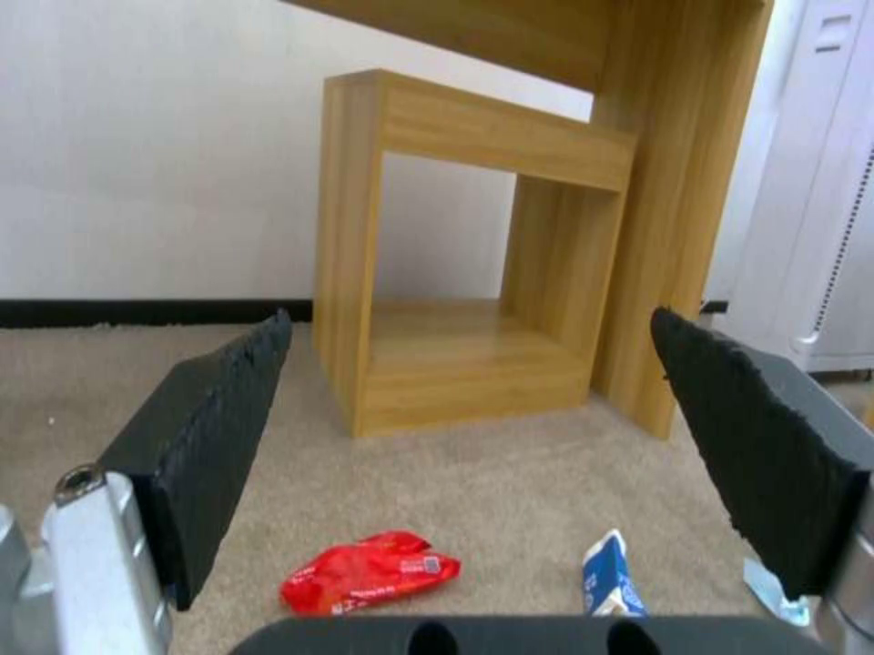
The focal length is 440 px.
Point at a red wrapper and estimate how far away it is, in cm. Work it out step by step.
Location: (383, 567)
Edges: (280, 596), (433, 553)
Span in the image = √((433 - 280)² + (596 - 553)²) = 159 px
Real span ≈ 18.2 cm
Distance = focal length · real span / span in the image = 440 · 18.2 / 159 = 50.4 cm
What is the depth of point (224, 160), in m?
1.01
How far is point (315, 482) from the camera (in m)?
0.68
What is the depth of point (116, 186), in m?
0.93
